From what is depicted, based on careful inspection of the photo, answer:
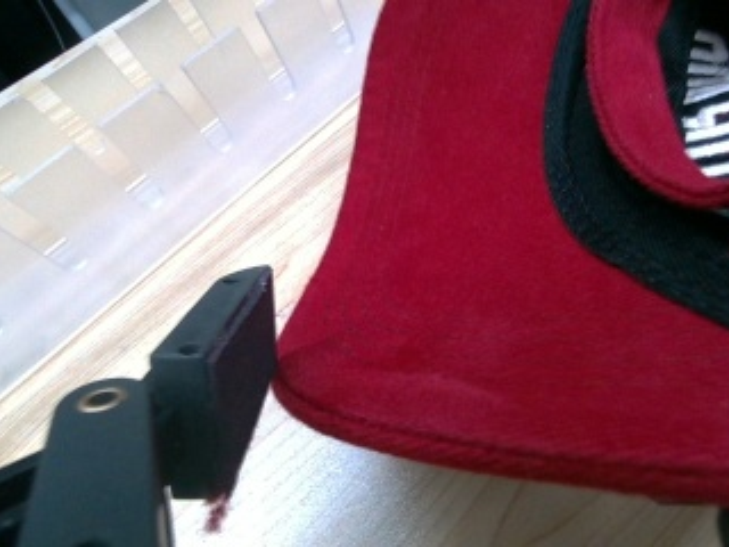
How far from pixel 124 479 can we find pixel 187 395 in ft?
0.058

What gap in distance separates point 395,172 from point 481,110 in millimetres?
40

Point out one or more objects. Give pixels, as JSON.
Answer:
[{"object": "red brim", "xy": [527, 343]}]

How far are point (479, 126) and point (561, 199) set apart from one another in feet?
0.148

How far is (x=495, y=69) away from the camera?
0.186 metres

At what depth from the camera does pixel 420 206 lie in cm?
17.5

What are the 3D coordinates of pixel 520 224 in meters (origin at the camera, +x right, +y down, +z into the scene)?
(0.051, -0.016, 0.159)

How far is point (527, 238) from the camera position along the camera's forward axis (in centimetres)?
15.4

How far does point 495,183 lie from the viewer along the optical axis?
6.71 inches

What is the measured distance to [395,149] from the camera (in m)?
0.186

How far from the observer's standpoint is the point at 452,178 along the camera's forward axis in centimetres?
17.6

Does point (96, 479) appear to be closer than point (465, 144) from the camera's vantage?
Yes

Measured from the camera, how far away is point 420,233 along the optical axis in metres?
0.170

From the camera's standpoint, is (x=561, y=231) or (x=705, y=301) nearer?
(x=705, y=301)

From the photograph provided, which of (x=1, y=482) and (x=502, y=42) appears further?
(x=502, y=42)

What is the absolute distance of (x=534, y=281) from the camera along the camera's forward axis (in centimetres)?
13.8

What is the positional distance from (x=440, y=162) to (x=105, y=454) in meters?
0.151

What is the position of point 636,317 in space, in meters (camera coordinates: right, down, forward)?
(0.061, 0.010, 0.109)
